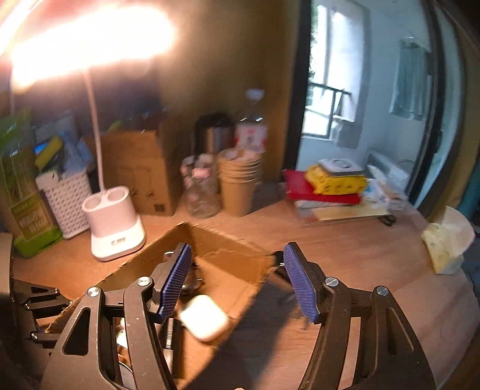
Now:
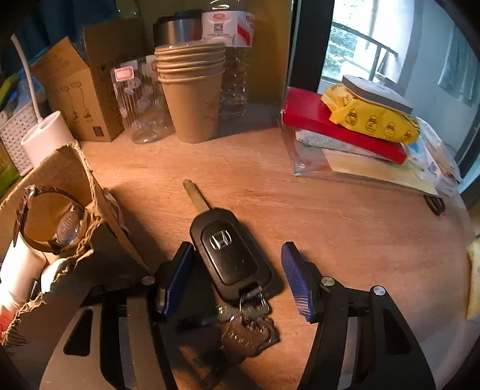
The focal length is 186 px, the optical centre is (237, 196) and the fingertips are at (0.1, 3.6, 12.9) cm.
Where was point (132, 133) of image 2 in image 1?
[195, 211]
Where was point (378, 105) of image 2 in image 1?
[341, 176]
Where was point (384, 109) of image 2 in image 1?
[344, 177]
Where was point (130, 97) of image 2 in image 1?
[203, 188]
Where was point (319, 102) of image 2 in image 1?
[306, 179]
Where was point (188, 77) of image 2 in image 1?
[245, 180]
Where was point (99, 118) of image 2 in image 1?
[164, 198]
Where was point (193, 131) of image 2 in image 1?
[242, 209]
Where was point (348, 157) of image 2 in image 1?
[327, 209]
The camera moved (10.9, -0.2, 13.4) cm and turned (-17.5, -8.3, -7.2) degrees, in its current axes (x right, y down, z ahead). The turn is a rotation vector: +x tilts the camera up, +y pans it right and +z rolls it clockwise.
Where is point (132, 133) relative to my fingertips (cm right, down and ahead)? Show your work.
Same point in image 1: (195, 211)
Lens distortion: too large to triangulate
Estimated depth ≈ 19.5 cm
Right of the camera ≈ -13.0 cm
Down from the camera ≈ -7.7 cm
From the fingertips = (right, down, depth) - fingertips = (-13.0, -7.7, 19.5) - (0.1, 3.6, 12.9) = (-13.1, -11.3, 6.6) cm
Between the fingers? no
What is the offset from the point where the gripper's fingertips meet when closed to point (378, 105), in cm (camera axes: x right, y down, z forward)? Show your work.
Same point in image 1: (341, 176)
Lens distortion: too large to triangulate
Estimated depth ≈ 14.2 cm
Right of the camera ≈ 15.8 cm
Down from the camera ≈ -10.1 cm
From the fingertips = (right, down, depth) - fingertips = (15.8, -10.1, 14.2) - (0.1, 3.6, 12.9) = (15.7, -13.7, 1.3) cm
Between the fingers? no
